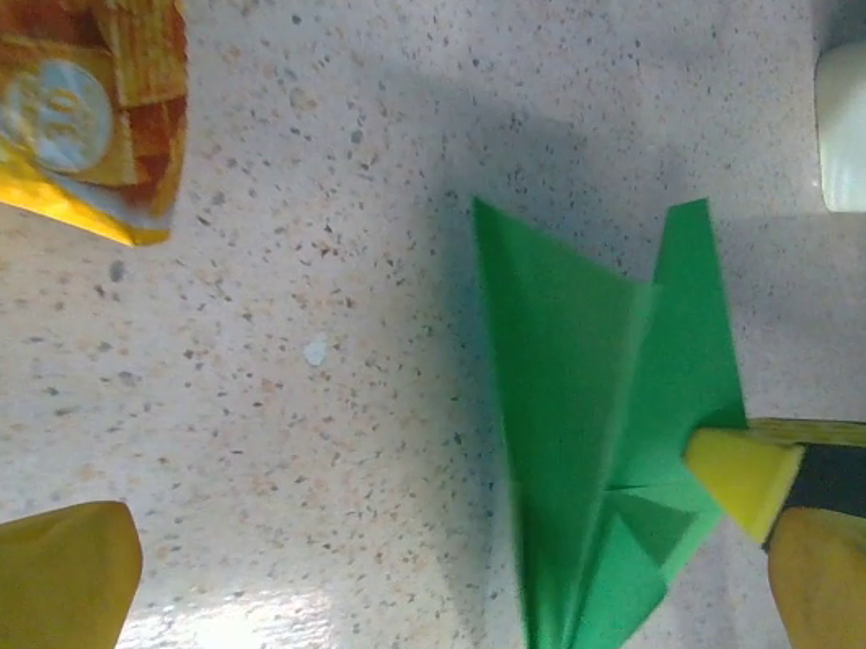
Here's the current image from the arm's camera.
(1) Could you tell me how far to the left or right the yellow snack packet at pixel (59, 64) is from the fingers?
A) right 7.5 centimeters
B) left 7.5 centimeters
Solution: B)
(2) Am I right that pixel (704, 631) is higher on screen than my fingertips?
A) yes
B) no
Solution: B)
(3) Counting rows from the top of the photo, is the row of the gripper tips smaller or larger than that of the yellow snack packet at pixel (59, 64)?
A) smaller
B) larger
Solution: B)
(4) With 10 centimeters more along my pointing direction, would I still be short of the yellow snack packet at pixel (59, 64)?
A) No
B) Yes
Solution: A)
